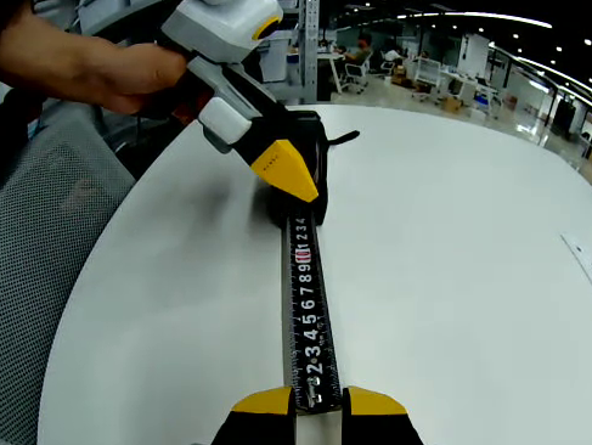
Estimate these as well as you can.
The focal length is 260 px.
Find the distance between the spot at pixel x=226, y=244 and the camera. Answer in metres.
0.210 m.

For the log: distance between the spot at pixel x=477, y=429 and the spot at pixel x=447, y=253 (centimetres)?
14.5 cm.

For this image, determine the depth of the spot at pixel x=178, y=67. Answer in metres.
0.147 m.

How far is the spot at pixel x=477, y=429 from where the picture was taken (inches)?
3.3 in.

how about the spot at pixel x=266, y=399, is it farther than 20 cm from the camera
No.

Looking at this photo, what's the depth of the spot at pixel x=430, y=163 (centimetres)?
32.0 cm.

